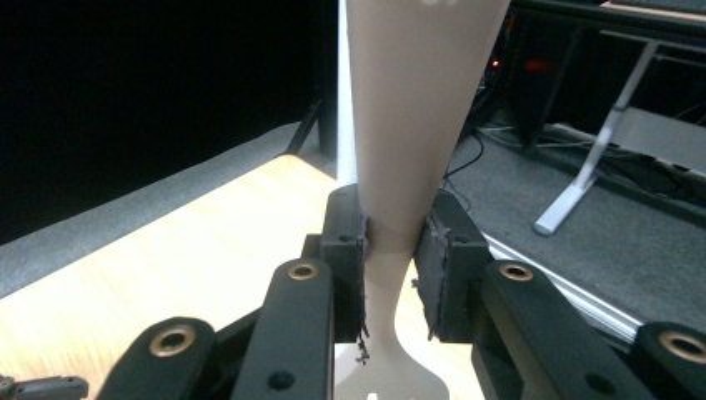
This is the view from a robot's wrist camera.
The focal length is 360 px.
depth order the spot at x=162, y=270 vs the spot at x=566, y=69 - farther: spot at x=566, y=69
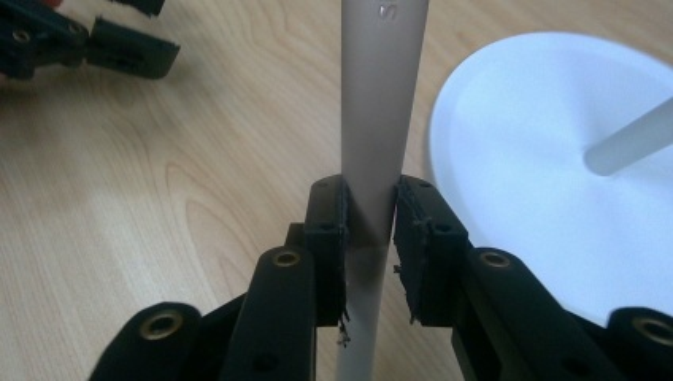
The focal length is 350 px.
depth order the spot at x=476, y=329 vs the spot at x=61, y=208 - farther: spot at x=61, y=208
